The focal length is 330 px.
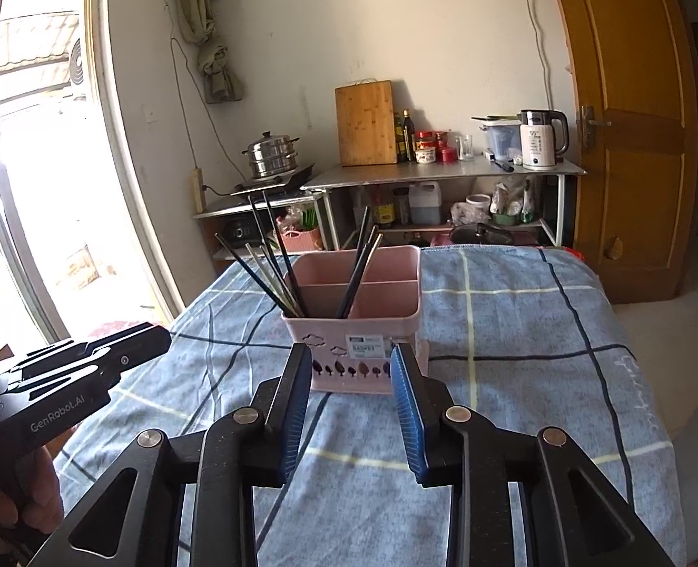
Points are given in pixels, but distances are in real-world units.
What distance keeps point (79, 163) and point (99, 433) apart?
2.589 metres

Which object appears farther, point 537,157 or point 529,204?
point 529,204

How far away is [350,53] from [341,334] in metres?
1.641

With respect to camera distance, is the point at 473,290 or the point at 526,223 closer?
the point at 473,290

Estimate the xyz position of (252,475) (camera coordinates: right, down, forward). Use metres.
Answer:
(-0.024, 0.049, 0.070)

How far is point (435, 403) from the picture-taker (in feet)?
0.298

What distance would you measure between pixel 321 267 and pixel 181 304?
1433 mm

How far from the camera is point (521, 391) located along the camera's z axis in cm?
30.8

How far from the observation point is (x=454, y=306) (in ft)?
1.563

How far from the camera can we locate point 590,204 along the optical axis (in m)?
1.110

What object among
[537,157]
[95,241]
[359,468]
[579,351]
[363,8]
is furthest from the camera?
[95,241]

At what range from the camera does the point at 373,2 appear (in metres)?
1.203

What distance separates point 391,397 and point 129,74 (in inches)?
66.13

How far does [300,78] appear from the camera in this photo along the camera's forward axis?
152.5 centimetres

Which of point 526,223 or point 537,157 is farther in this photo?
point 526,223

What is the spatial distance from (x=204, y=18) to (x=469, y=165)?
1.624m

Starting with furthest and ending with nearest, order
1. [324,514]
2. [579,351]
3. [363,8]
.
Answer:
[363,8] → [579,351] → [324,514]

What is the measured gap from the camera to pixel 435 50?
127.2 cm

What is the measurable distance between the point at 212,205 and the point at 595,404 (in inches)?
70.17

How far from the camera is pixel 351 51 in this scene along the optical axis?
1385mm

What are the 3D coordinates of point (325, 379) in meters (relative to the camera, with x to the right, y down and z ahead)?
(-0.028, 0.115, 0.379)

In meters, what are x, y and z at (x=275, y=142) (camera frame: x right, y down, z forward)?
(-0.357, -0.682, 1.446)

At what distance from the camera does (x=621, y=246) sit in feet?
3.748
